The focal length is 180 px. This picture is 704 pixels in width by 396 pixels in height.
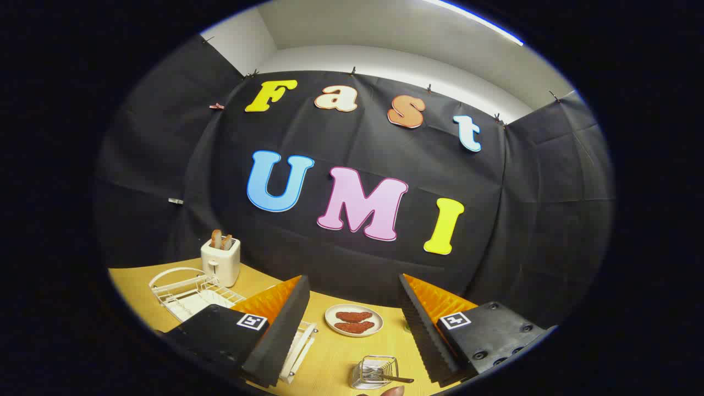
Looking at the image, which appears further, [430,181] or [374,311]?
[430,181]

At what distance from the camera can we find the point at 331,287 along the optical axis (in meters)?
0.740

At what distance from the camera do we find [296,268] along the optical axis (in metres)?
0.749

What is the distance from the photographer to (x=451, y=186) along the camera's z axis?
0.788 metres

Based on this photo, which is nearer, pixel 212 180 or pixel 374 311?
pixel 374 311

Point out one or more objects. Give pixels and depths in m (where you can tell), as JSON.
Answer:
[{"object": "yellow wooden table", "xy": [335, 360]}, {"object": "white wire dish rack", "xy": [190, 294]}, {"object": "small round cream plate", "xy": [353, 320], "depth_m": 0.479}, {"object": "metal spoon", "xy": [397, 378]}, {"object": "small wire basket", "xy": [375, 372]}, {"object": "cream toaster", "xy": [220, 261], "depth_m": 0.428}]

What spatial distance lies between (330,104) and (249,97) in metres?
0.588

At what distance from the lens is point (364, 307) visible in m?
0.569

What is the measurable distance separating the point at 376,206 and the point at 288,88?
0.954 meters

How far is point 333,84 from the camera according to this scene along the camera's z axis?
2.665ft

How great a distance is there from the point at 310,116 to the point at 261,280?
0.915 m

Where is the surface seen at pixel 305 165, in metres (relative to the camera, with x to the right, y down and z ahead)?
(-0.234, -0.206, 0.781)

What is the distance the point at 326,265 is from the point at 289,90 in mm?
1125

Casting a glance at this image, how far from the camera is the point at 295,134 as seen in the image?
0.789 m

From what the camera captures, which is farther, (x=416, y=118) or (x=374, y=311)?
(x=416, y=118)

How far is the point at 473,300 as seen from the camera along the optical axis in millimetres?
691

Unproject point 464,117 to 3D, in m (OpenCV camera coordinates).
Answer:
(0.637, -0.593, 0.808)

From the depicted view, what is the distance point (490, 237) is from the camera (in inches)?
30.29
